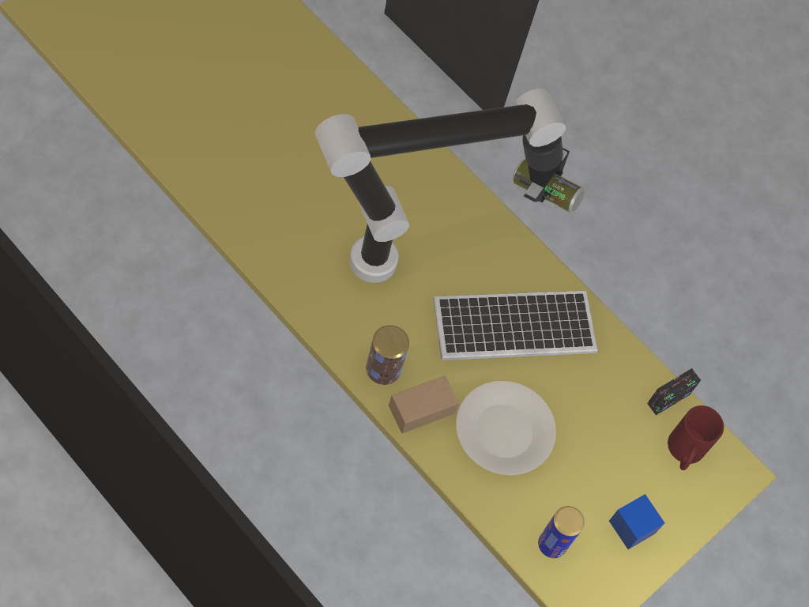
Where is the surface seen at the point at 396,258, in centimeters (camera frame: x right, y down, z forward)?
(-1.6, -8.5, 269.2)

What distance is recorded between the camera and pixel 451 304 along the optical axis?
2.683 m

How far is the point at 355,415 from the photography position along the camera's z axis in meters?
3.277

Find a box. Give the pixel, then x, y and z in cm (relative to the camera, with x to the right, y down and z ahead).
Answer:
[673, 391], at (49.4, 16.2, 260.0)

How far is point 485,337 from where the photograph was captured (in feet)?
8.729

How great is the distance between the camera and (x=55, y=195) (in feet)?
11.285

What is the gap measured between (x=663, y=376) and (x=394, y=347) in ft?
1.786

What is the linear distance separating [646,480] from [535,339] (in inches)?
13.11

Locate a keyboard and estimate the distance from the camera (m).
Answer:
(514,325), 2.680 m

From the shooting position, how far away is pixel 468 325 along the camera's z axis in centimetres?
266.8

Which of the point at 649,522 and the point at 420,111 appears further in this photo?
the point at 420,111

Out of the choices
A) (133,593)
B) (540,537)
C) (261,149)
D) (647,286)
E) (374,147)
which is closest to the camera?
(374,147)

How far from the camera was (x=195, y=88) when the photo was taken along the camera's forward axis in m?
2.854

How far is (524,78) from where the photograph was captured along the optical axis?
378.8cm

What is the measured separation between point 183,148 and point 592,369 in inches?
35.66

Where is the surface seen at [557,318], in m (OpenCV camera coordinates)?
(0.292, 0.029, 2.699)

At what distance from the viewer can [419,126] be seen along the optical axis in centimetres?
234.0

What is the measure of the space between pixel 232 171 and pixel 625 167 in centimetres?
130.2

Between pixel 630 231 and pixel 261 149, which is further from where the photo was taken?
pixel 630 231
